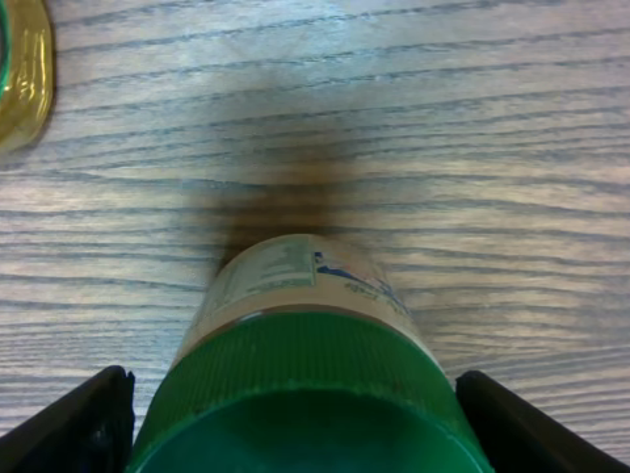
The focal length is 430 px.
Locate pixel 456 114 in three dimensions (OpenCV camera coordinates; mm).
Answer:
(44, -38, 133)

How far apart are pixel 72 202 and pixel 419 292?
0.388ft

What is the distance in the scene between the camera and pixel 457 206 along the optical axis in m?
0.141

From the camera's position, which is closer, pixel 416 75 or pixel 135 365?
pixel 416 75

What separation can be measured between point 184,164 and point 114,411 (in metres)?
0.075

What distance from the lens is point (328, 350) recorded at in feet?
0.243

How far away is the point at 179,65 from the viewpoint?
0.125m

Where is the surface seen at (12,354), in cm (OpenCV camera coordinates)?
(-10.7, 4.2, 14.7)

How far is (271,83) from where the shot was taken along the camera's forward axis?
0.419 ft

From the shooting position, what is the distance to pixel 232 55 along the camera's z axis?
0.125m

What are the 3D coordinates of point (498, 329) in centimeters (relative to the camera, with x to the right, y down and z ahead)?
(6.5, 3.3, 15.3)

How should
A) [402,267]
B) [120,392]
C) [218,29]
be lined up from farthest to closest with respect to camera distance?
1. [402,267]
2. [218,29]
3. [120,392]

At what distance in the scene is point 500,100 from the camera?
13.3 centimetres

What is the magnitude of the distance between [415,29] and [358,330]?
0.305 feet

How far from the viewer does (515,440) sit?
7.1cm

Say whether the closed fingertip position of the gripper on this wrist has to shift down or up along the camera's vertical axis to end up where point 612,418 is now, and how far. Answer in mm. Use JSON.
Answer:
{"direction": "down", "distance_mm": 36}

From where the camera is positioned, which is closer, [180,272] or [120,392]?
[120,392]

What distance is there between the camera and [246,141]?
0.432 feet

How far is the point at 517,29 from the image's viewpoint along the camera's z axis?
0.127 m

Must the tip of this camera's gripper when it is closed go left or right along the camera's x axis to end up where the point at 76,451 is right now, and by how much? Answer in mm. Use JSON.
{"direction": "left", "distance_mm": 38}

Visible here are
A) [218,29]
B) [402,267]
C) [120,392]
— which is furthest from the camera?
[402,267]

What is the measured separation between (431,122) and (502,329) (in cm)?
7.8

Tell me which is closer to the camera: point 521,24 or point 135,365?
point 521,24

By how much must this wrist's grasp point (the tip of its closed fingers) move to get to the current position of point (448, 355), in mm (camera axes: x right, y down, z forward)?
(51, 9, 60)

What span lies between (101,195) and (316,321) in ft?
0.297

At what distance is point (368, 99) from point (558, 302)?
0.098 metres

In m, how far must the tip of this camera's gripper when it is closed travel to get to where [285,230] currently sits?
0.058
